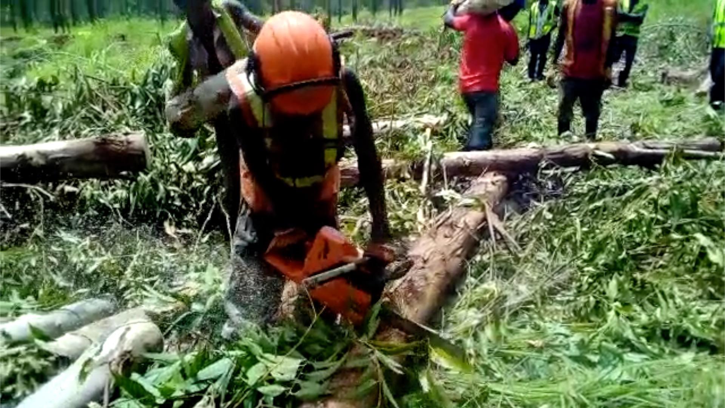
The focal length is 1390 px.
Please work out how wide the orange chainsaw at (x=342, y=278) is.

0.22 meters

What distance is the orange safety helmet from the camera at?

4.43 meters

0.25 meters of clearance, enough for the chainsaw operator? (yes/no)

no

